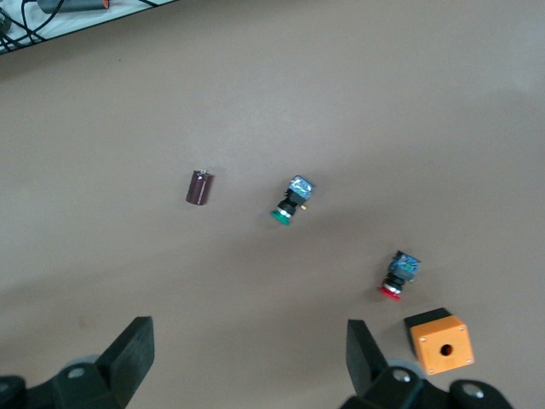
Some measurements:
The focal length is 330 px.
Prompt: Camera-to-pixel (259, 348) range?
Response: about 59.1 cm

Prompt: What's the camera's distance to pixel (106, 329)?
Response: about 58.2 cm

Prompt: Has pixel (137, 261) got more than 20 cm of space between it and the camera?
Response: yep

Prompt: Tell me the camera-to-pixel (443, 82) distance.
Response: about 52.3 cm

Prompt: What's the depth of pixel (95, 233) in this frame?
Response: about 55.6 cm

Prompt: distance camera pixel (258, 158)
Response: about 53.9 cm

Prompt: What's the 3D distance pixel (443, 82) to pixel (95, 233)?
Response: about 62.5 cm

